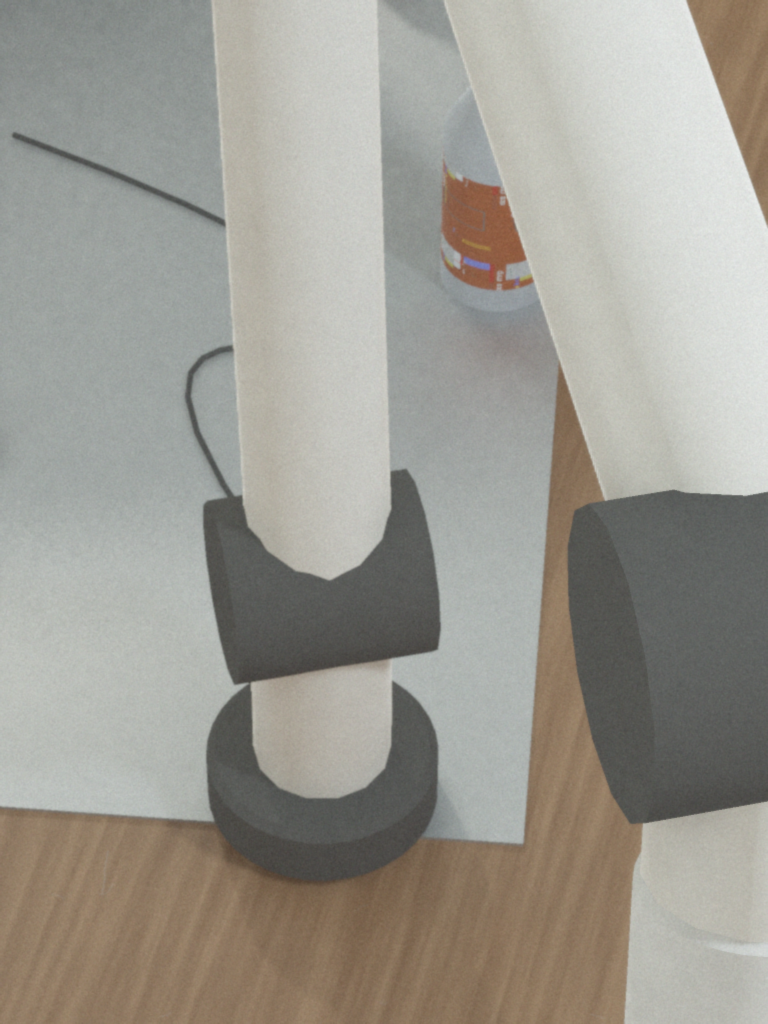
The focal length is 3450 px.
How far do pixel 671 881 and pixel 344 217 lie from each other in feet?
1.67

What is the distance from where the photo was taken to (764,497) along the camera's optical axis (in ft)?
2.71

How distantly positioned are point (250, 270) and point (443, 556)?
0.37 m

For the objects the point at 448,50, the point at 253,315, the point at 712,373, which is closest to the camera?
the point at 712,373

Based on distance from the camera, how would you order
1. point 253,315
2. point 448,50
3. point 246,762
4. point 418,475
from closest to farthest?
point 253,315, point 246,762, point 418,475, point 448,50

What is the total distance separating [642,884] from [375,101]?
501 millimetres

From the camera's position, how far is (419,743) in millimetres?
1551

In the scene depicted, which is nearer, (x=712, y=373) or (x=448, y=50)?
(x=712, y=373)

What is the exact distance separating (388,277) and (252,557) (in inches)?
16.29

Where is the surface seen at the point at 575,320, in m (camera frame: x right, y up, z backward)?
(0.048, 0.048, -0.868)

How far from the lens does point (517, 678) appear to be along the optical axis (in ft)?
5.33

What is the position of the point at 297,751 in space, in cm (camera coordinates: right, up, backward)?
(-3.8, -10.5, -150.8)

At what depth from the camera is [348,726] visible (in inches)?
58.93

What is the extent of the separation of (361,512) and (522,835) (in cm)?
21.9

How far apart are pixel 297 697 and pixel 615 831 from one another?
0.581 ft

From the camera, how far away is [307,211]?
1309 millimetres

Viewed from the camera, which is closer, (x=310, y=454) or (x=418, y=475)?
(x=310, y=454)

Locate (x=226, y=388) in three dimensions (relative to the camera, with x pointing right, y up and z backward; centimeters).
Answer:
(-8.0, 6.3, -175.4)

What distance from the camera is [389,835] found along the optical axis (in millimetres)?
1529

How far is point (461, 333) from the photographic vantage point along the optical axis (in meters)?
1.78

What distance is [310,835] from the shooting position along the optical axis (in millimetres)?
1517

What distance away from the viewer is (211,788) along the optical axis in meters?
1.55

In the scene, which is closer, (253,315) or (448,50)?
(253,315)
